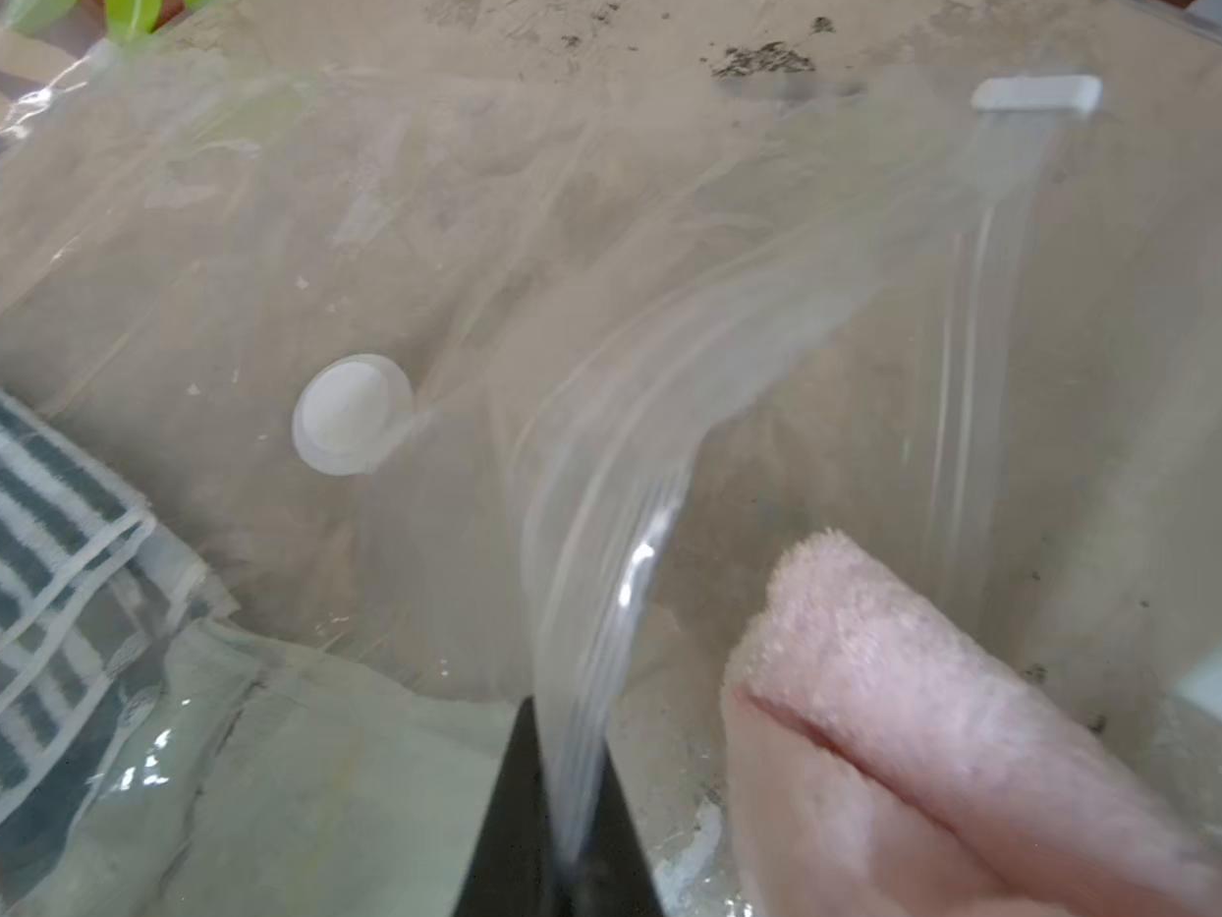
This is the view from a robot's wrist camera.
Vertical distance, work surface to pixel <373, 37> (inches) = 0.0
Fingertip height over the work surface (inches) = 6.8
